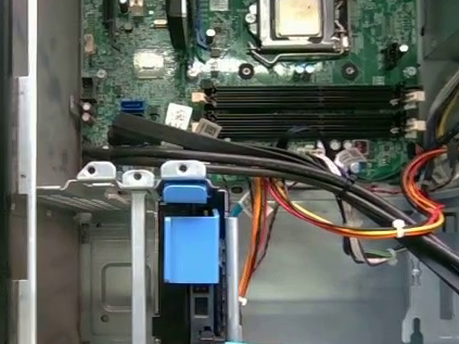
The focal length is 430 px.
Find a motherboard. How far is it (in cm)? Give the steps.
Pixel: (297, 58)
Endpoints: (83, 73), (419, 73)
Size in pixels = 419 - 83 = 336 px
Actual size ~ 24.4 cm
Depth = focal length * actual size / size in pixels = 430 * 24.4 / 336 = 31.2 cm
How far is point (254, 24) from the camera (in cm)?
31.1
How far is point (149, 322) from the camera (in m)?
0.175
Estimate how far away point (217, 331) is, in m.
0.175
